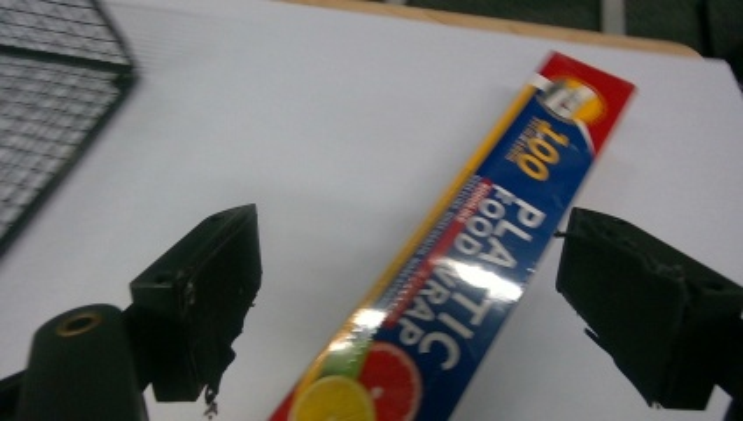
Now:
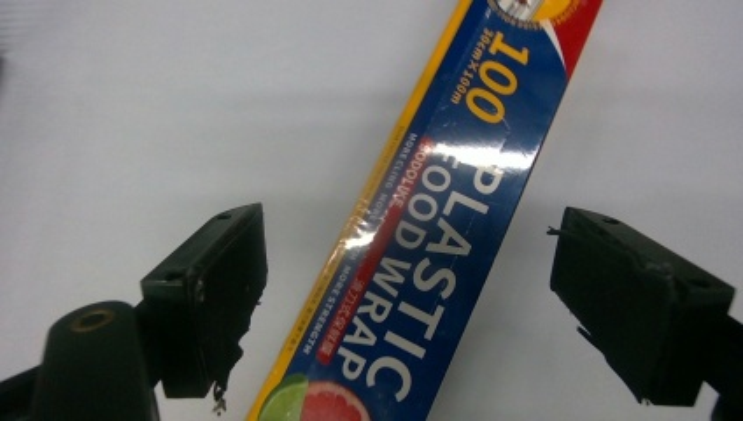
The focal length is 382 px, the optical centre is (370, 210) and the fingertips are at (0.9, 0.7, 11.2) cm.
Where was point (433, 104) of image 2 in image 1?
[493, 158]
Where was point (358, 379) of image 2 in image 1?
[413, 346]
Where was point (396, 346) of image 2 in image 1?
[448, 325]
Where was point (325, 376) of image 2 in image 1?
[385, 338]
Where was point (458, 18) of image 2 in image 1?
[517, 109]
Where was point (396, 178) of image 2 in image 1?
[461, 202]
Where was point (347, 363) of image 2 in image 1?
[406, 331]
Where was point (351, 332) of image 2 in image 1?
[411, 307]
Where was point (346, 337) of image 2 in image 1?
[406, 311]
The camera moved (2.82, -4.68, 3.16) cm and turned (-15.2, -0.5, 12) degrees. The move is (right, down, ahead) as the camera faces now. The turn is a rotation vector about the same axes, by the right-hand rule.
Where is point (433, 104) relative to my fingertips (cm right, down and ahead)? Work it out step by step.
Same point in image 1: (493, 158)
Lens distortion: small
With the camera's turn undone = (493, 158) rotated by (15.2, 0.5, -12) degrees = (481, 21)
Disparity in y = 21 - 104 = -83 px
Pixels from centre = 21 - 210 = -189 px
Depth = (focal length × move down - pixels from centre × move ahead) / disparity = (382 × (-4.68) - (-189) × 3.16) / (-83) = (-1787.76 - (-597.24)) / (-83) = -1190.52 / (-83) = 14.3 cm
Right of the camera = (x - centre x) × depth / focal length = (433 - 370) × 14.3 / 382 = 2.4 cm
Down from the camera = (y - centre y) × depth / focal length = (104 - 210) × 14.3 / 382 = -4.0 cm
From the fingertips = (right, down, depth) - fingertips = (2.4, -4.0, 14.3) - (0.9, 0.7, 11.2) = (1.5, -4.7, 3.1) cm
Between the fingers? no
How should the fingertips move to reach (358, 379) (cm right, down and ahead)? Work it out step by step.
Same point in image 1: (413, 346)
Lens distortion: small
With the camera's turn undone = (413, 346) rotated by (15.2, 0.5, -12) degrees = (430, 229)
Disparity in y = 229 - 379 = -150 px
Pixels from centre = 229 - 210 = 19 px
Depth = (focal length × move down - pixels from centre × move ahead) / disparity = (382 × (-4.68) - 19 × 3.16) / (-150) = (-1787.76 - 60.04) / (-150) = -1847.8 / (-150) = 12.3 cm
Right of the camera = (x - centre x) × depth / focal length = (358 - 370) × 12.3 / 382 = -0.4 cm
Down from the camera = (y - centre y) × depth / focal length = (379 - 210) × 12.3 / 382 = 5.4 cm
From the fingertips = (right, down, depth) - fingertips = (-0.4, 5.4, 12.3) - (0.9, 0.7, 11.2) = (-1.3, 4.7, 1.1) cm
Between the fingers? no
